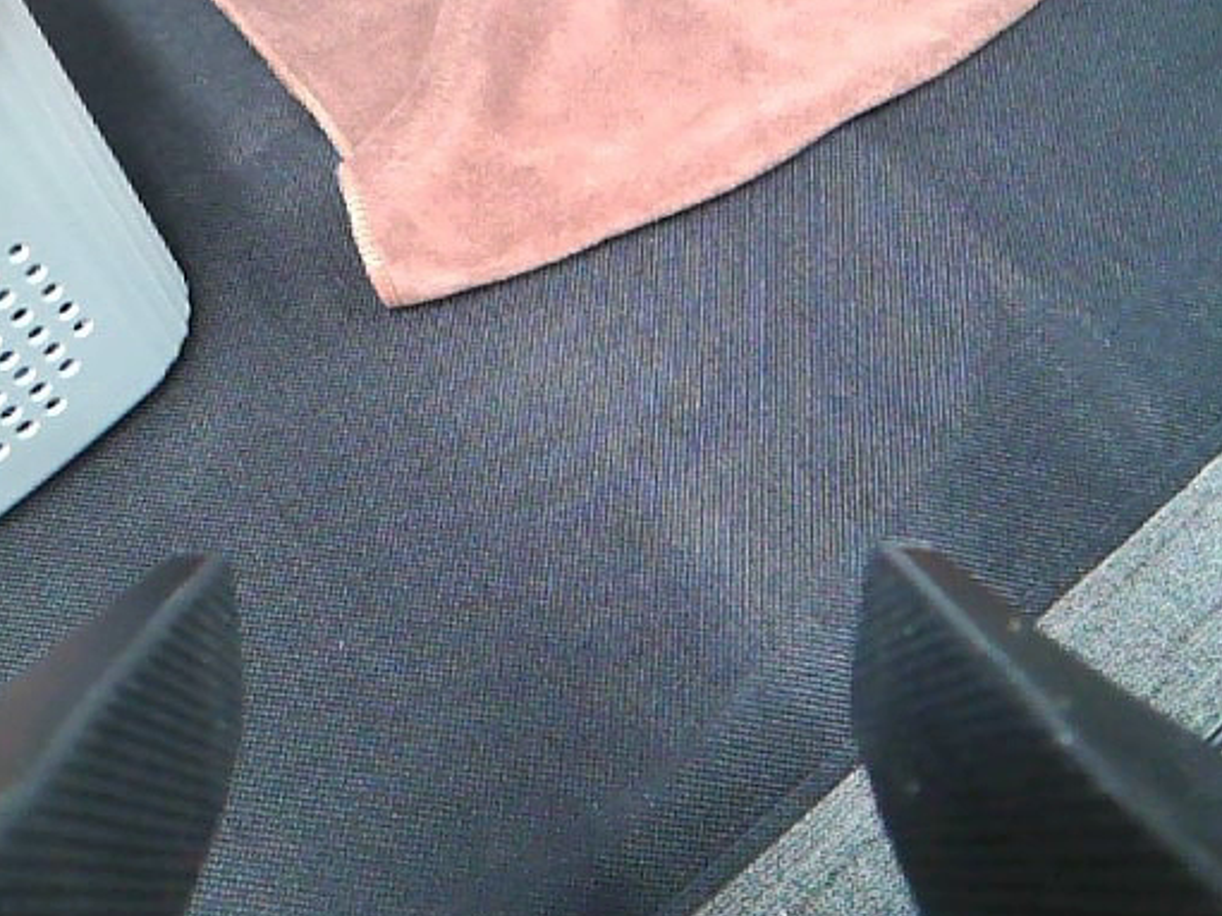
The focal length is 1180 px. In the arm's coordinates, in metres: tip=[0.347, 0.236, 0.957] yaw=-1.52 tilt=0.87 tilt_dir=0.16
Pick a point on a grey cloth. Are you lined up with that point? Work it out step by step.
Grey cloth: pixel (1194, 615)
Where the gripper would land, going straight down: (621, 847)
Gap right in the picture ~ 0.163 m
Gap up in the picture ~ 0.061 m
Picture right, in the arm's axes = (cos(yaw), sin(yaw)) = (cos(-1.52), sin(-1.52)) = (0.051, -0.999)
Picture up, in the arm's axes = (-sin(yaw), cos(yaw)) = (0.999, 0.051)
Move = gap right * picture right + gap up * picture up = 0.163 * (0.051, -0.999) + 0.061 * (0.999, 0.051) = (0.069, -0.160) m
Target = tip + move = (0.347, 0.236) + (0.069, -0.160) = (0.416, 0.076) m
Distance to move = sqrt(0.069**2 + (-0.160)**2) = 0.174 m
Lined up (within 0.02 m)? 0.174 >= 0.02, so no
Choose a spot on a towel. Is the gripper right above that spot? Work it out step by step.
Towel: pixel (555, 17)
Where the gripper would land, going straight down: (621, 847)
Gap right in the picture ~ -0.019 m
Gap up in the picture ~ 0.300 m
Picture right, in the arm's axes = (cos(yaw), sin(yaw)) = (cos(-1.52), sin(-1.52)) = (0.051, -0.999)
Picture up, in the arm's axes = (-sin(yaw), cos(yaw)) = (0.999, 0.051)
Move = gap right * picture right + gap up * picture up = -0.019 * (0.051, -0.999) + 0.300 * (0.999, 0.051) = (0.299, 0.034) m
Target = tip + move = (0.347, 0.236) + (0.299, 0.034) = (0.646, 0.270) m
Distance to move = sqrt(0.299**2 + 0.034**2) = 0.301 m
Lined up (within 0.02 m)? 0.301 >= 0.02, so no
